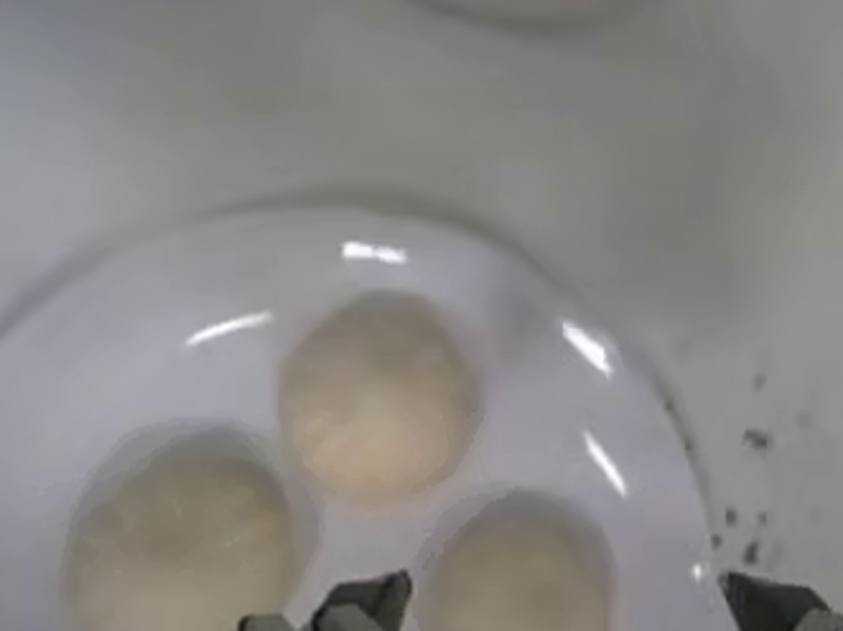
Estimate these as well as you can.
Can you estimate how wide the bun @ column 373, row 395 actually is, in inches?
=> 3.1 in, roughly.
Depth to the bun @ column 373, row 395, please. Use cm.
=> Estimated at 34.4 cm.
